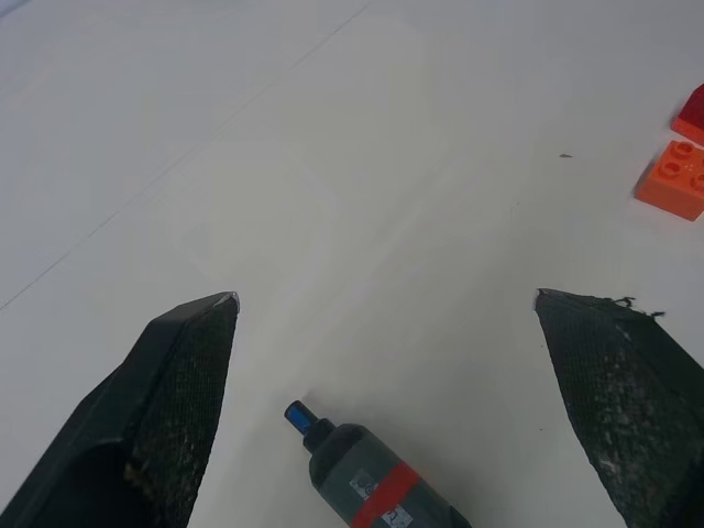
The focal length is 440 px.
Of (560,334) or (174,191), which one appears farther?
(174,191)

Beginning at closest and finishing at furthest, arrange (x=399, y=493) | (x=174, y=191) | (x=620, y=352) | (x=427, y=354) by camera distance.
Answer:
(x=620, y=352) → (x=399, y=493) → (x=427, y=354) → (x=174, y=191)

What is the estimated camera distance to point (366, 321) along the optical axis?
223 millimetres

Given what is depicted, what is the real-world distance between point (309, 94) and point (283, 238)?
13.1 cm

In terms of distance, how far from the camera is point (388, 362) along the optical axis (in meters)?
0.21

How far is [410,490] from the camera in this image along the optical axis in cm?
15.8

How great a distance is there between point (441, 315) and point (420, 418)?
0.167ft

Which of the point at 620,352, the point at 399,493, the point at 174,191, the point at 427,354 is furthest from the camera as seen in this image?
the point at 174,191

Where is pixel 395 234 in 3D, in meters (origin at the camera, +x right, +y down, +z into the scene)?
(0.024, -0.018, 0.247)

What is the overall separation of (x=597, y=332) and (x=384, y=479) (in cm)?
11.1

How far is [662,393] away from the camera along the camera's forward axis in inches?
2.46

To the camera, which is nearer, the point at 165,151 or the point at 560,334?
the point at 560,334

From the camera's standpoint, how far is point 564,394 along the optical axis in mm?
89

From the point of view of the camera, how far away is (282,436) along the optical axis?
0.653 feet

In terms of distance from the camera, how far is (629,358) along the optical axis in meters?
0.07

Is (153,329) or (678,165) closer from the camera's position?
(153,329)

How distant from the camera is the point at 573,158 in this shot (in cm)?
25.2

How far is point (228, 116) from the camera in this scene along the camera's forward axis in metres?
0.33

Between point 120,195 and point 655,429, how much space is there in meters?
0.32

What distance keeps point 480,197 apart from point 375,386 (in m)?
0.12

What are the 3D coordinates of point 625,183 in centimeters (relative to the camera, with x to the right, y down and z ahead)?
(15.0, -4.6, 23.9)

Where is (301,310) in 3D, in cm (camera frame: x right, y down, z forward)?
(-2.6, 2.3, 23.2)

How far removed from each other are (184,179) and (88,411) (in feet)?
0.87
